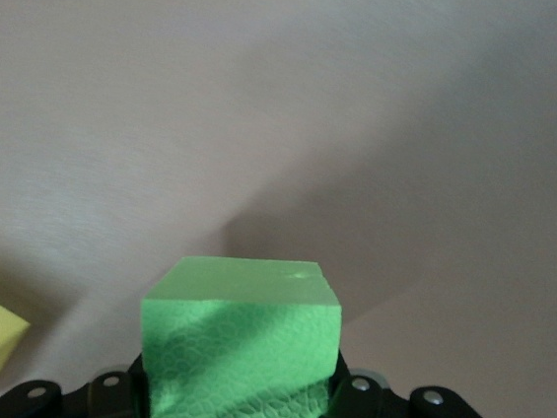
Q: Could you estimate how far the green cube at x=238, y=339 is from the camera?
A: ~11.3 centimetres.
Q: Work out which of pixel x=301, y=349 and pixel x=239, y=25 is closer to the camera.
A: Pixel x=301, y=349.
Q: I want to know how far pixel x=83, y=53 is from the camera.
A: ~17.5 centimetres.
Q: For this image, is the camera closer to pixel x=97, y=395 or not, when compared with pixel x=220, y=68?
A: Yes.
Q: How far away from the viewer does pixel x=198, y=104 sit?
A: ~18.3 centimetres.
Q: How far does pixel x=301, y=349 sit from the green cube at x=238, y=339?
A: ~1.9 centimetres.
